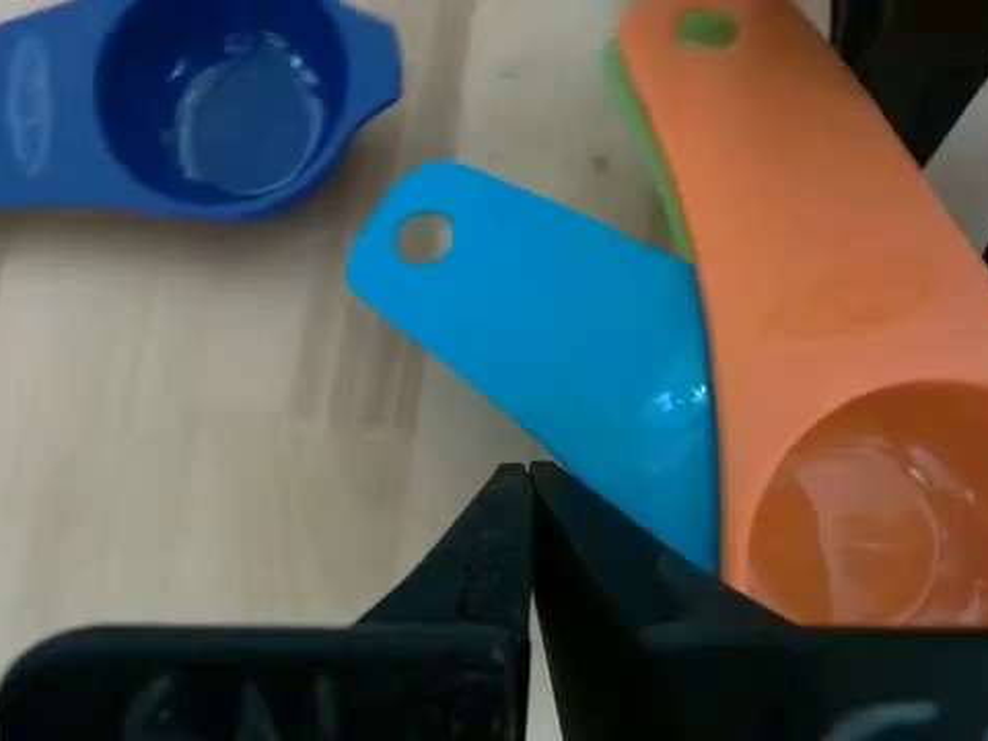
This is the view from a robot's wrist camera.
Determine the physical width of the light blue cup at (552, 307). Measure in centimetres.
Something like 3.3 centimetres.
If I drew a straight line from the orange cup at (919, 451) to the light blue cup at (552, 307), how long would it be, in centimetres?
About 5.9 centimetres, straight-line.
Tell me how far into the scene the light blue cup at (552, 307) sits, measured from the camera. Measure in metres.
0.102 metres or so.
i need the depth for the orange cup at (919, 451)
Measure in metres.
The depth is 0.099 metres.
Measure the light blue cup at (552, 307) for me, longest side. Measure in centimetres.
That's around 6.5 centimetres.
